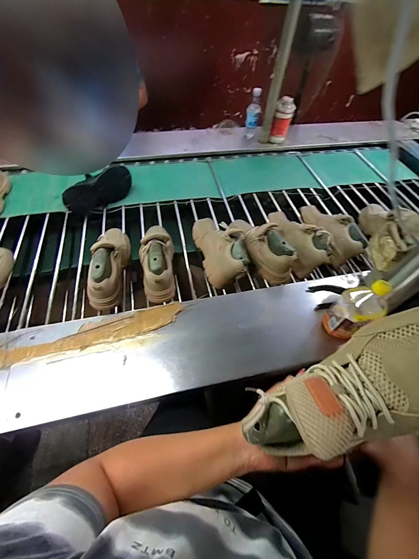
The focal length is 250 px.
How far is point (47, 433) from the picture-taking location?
1186 millimetres

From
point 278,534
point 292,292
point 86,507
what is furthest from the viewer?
point 292,292

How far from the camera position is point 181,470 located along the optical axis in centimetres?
35.0

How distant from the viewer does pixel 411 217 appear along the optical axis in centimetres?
62.4

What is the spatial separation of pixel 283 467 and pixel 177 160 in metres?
1.352

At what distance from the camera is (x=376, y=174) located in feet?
4.385

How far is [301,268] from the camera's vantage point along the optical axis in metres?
0.831

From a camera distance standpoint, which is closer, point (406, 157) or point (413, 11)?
point (413, 11)

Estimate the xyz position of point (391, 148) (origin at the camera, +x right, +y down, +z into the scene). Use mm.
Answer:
(1110, -803, 1509)

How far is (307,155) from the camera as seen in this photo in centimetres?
142.6

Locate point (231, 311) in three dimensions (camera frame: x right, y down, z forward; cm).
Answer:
(6.4, 9.1, 71.5)

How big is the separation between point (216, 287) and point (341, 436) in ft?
1.959

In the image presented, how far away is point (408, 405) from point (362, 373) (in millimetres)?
39

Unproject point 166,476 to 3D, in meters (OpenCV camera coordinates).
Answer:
(-0.060, 0.277, 0.347)

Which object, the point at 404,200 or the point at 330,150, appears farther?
the point at 330,150

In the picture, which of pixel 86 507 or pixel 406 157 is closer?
pixel 86 507

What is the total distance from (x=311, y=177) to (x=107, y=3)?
1396 mm

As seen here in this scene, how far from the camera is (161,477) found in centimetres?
34.7

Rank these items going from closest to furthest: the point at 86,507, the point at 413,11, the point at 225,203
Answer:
1. the point at 413,11
2. the point at 86,507
3. the point at 225,203

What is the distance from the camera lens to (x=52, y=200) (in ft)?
3.533

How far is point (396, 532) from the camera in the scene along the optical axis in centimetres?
29.7

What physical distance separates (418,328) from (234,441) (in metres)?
0.277
